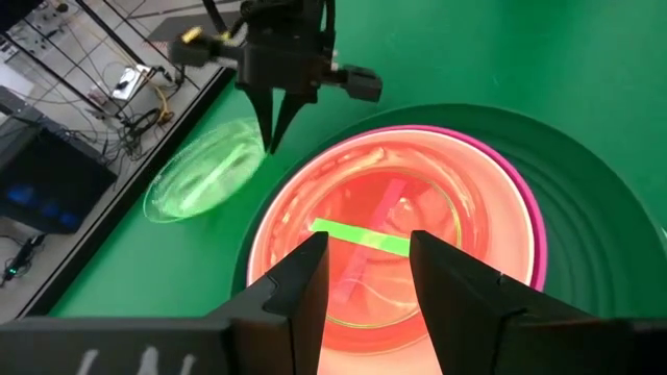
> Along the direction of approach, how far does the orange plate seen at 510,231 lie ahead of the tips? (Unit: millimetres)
70 millimetres
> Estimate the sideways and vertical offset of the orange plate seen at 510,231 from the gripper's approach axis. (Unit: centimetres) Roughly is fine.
9 centimetres right; 3 centimetres down
